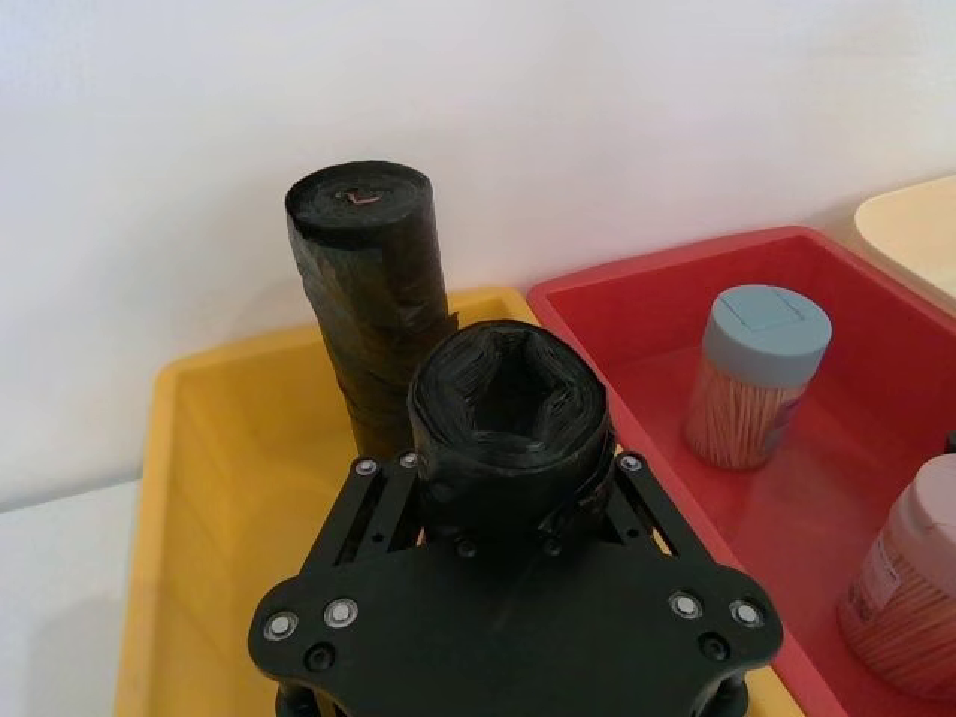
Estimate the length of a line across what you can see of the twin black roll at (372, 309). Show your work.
Real size ≈ 4.4 cm
Opposite edges: (317, 320), (446, 295)
Apparent size = √((446 − 317)² + (320 − 295)²) = 131 px
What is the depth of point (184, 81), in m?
0.214
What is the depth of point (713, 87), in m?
0.289
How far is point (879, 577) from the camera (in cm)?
21.3
